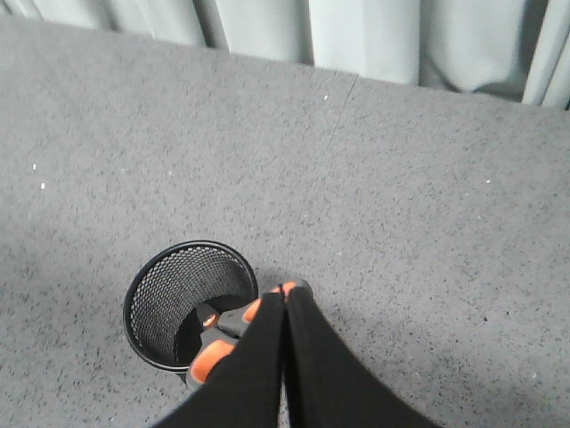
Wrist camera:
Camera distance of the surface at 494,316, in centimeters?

35.8 cm.

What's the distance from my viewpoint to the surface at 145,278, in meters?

0.303 m.

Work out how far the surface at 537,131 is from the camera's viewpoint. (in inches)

18.0 in.

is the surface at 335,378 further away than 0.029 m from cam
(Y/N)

Y.

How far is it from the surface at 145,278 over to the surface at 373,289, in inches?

7.5 in.

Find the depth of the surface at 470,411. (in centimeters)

32.1 cm.

